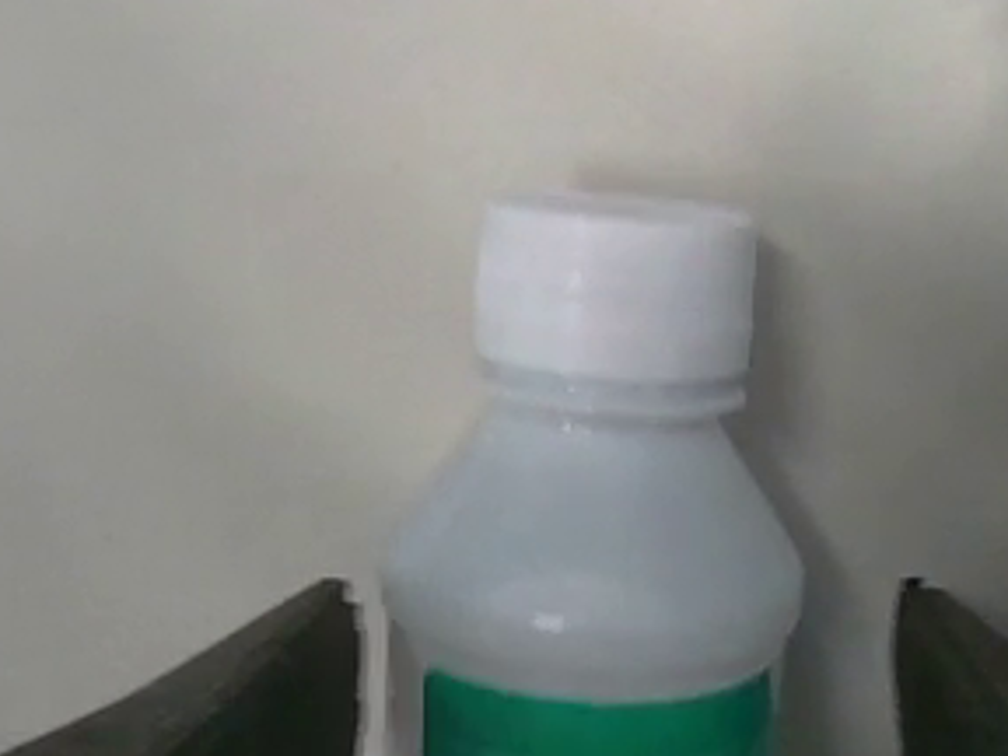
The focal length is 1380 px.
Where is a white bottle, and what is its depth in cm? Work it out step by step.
Position in the image: (596, 575)
Opposite edges: (394, 677), (772, 687)
Size in the image = √((772 − 394)² + (687 − 677)²) = 378 px
Physical size ≈ 3.8 cm
Distance from the camera = focal length × physical size / size in the image = 1380 × 3.8 / 378 = 13.9 cm
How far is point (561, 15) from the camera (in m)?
0.158
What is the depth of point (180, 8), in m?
0.160
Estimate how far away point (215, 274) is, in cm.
16.7
